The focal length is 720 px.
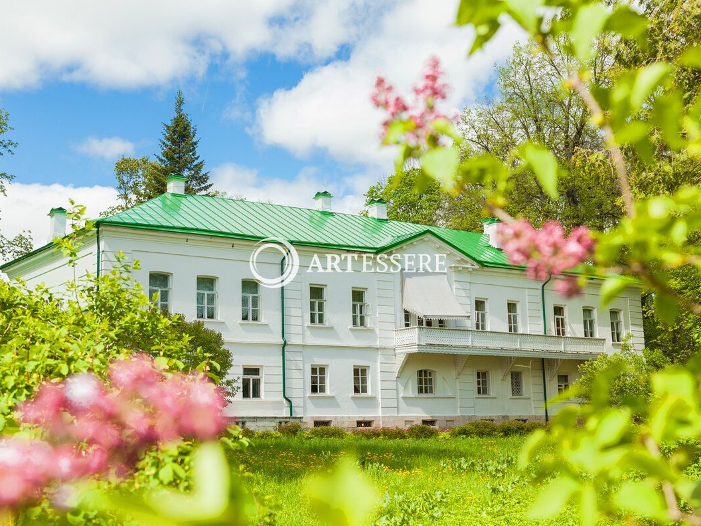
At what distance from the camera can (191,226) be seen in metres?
26.0

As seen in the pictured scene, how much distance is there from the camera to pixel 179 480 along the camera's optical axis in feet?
11.3

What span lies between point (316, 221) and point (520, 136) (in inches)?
599

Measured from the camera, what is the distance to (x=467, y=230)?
4214cm

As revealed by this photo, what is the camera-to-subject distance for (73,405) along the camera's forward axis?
11.7 ft

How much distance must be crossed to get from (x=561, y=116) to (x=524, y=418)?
16.7m

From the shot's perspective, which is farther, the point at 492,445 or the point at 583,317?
the point at 583,317

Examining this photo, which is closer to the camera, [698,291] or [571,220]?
[698,291]

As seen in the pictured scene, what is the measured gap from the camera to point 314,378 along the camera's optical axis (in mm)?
27903

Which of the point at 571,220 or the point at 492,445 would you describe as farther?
the point at 571,220

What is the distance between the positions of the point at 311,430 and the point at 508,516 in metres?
15.8

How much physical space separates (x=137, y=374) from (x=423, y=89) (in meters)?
2.61

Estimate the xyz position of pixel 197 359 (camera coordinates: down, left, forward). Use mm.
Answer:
(1950, 3090, 14563)

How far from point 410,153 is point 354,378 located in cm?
2750

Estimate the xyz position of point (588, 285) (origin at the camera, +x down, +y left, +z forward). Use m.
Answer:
(1.09, -11.69, 35.46)

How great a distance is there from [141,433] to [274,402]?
23141mm

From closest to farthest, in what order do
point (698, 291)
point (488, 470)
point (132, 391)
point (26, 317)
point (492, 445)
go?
point (132, 391) < point (26, 317) < point (488, 470) < point (492, 445) < point (698, 291)

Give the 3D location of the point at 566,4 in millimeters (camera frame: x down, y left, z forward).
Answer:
(-534, -447, 1492)

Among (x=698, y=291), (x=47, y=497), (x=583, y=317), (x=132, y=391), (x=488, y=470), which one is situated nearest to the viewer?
(x=47, y=497)

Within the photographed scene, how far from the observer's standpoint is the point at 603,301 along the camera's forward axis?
148 centimetres

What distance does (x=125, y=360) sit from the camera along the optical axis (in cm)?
425

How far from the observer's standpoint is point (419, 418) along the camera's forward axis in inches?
1162

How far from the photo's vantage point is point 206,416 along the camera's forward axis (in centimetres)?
285
